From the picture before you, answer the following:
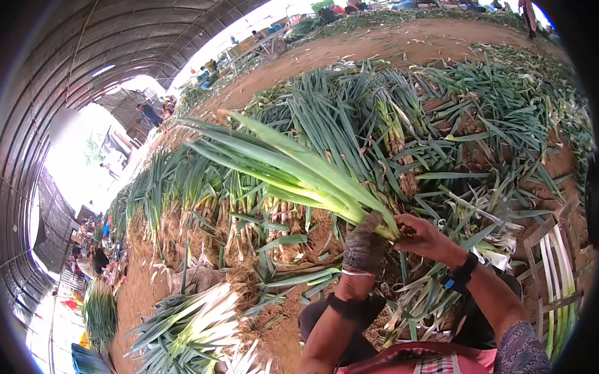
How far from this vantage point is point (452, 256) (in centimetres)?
25.0

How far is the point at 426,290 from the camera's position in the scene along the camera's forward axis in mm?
520

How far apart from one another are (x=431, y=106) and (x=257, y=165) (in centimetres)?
123.6

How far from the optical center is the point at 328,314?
0.292 m

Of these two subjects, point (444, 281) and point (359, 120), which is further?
point (359, 120)

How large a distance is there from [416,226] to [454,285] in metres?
0.158

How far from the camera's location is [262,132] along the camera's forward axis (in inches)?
13.88

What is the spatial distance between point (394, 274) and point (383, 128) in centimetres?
70.4

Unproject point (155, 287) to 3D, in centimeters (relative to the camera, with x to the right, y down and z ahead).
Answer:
(-138.4, 94.1, 136.3)

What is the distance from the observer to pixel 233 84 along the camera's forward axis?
13.286ft

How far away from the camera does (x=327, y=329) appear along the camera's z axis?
0.275 m

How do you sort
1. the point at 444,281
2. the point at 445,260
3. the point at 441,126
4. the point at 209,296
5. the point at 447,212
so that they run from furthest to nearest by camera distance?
the point at 441,126 > the point at 209,296 > the point at 447,212 > the point at 444,281 > the point at 445,260

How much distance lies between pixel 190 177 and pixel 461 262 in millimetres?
1644

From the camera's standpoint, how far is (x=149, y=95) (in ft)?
27.154

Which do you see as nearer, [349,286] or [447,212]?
[349,286]

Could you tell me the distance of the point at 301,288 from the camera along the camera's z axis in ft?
2.641

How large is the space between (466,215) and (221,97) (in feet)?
14.539

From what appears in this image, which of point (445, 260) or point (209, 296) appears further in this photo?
point (209, 296)

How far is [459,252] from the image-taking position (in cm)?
24.5

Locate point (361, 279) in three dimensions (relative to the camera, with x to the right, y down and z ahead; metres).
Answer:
(0.103, 0.151, 0.295)

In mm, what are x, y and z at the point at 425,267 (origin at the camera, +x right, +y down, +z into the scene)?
(456, 283, 574)

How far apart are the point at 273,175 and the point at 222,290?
2.560ft

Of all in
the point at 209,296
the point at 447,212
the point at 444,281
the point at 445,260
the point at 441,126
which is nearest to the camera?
the point at 445,260
